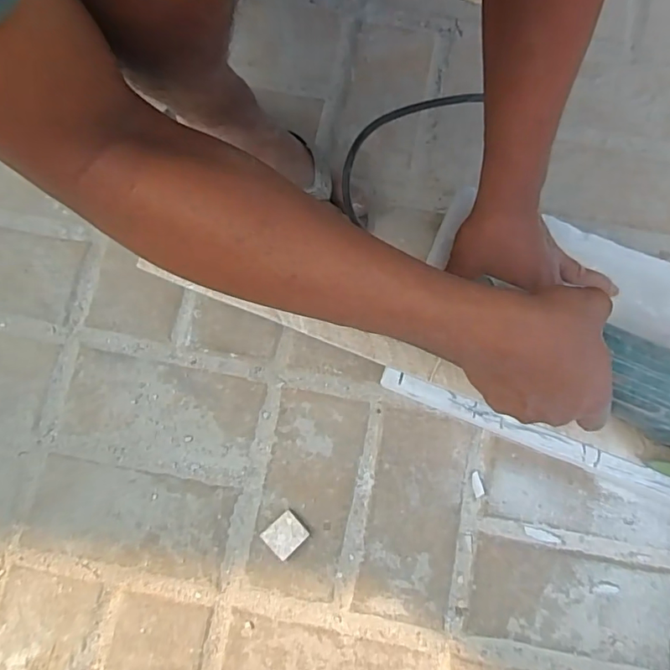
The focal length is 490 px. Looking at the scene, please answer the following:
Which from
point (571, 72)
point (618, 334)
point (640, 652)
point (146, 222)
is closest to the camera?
point (146, 222)

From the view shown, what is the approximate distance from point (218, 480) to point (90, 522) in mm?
126

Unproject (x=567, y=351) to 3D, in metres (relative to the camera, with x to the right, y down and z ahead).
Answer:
(0.136, 0.010, 0.285)

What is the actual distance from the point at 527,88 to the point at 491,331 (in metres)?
0.16

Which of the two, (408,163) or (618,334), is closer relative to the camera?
(618,334)

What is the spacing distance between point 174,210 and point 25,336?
14.89 inches

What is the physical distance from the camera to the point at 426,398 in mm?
428

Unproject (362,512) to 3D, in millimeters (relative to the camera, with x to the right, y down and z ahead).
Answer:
(28, 173, 484)

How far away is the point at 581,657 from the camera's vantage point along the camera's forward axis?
0.46m

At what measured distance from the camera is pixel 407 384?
425 mm

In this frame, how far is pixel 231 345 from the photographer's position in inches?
19.99

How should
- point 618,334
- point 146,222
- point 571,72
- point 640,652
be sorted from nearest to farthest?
point 146,222
point 571,72
point 618,334
point 640,652

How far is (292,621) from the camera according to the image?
47.3 cm

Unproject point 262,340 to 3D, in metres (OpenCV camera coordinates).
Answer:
(-0.074, 0.005, 0.510)

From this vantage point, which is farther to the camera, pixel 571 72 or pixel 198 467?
pixel 198 467

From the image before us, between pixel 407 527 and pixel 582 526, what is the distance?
17.0 centimetres

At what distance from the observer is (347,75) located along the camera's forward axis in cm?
55.1

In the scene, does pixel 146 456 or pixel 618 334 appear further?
pixel 146 456

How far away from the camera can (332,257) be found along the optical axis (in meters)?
0.26

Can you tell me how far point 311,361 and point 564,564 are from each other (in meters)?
0.31

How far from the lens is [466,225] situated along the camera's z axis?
0.38 m

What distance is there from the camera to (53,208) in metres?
0.53

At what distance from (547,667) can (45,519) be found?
496mm
